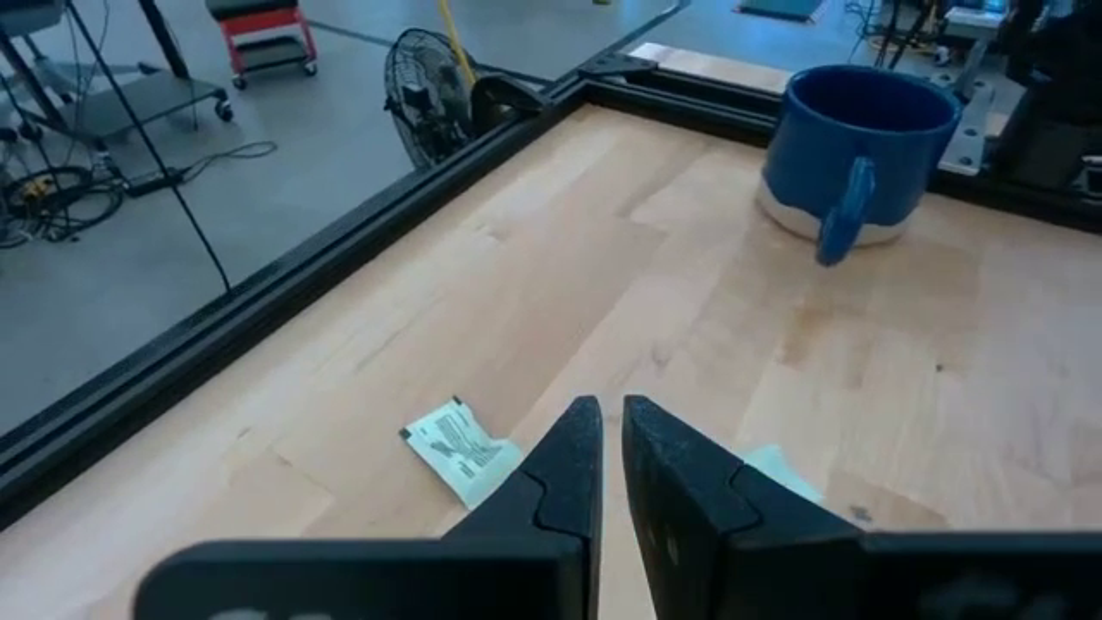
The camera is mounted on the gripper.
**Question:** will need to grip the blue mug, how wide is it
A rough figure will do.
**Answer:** 10 cm

